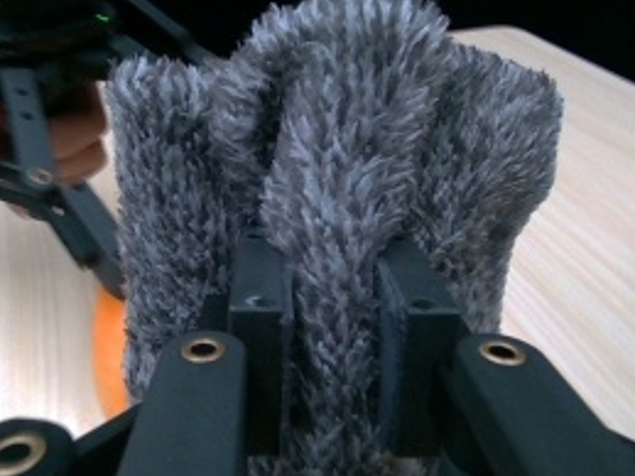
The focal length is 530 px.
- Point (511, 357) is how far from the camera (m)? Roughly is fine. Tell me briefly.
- Seen from the camera, point (511, 357) lies at a depth of 0.07 m.
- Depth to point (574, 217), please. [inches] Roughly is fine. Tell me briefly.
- Seen from the camera, point (574, 217) lies at a depth of 15 in.
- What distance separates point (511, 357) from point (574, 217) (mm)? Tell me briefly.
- A straight line from point (511, 357) to point (574, 217) would be 328 mm long.
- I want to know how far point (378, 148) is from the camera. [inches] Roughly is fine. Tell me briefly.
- Relative to the camera, point (378, 148) sits at a depth of 3 in.
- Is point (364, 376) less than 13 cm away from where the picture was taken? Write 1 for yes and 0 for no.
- 1
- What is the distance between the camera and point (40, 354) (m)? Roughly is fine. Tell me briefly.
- The depth of point (40, 354) is 0.25 m.
